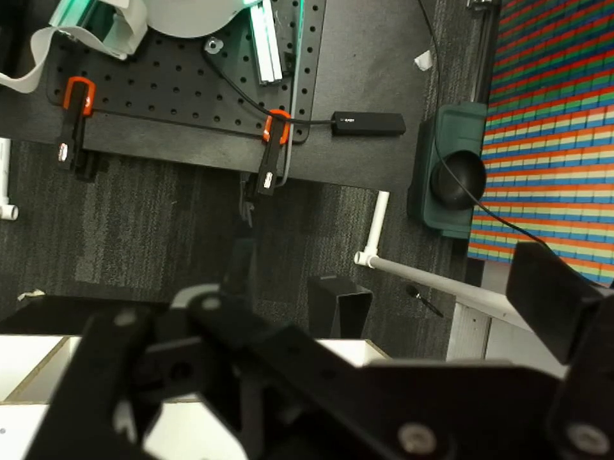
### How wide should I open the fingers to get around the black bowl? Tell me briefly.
0.18 metres, roughly.

